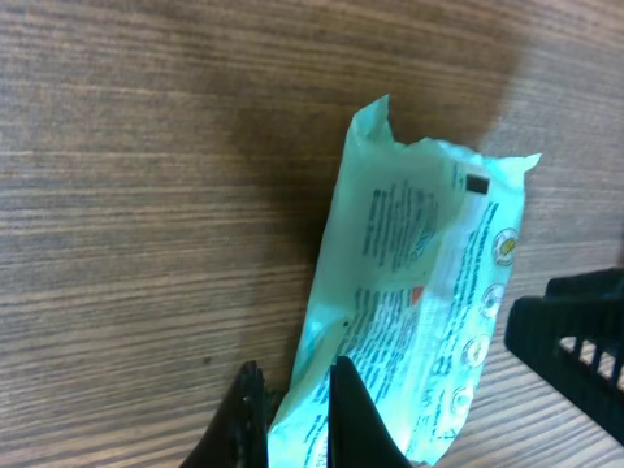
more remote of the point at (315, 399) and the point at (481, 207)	the point at (481, 207)
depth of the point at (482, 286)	0.140 m
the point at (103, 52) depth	0.095 m
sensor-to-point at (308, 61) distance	0.116 m
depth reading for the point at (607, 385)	0.112 m
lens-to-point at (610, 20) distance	0.166 m
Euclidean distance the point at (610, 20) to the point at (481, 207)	0.108 m
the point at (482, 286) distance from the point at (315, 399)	0.086 m
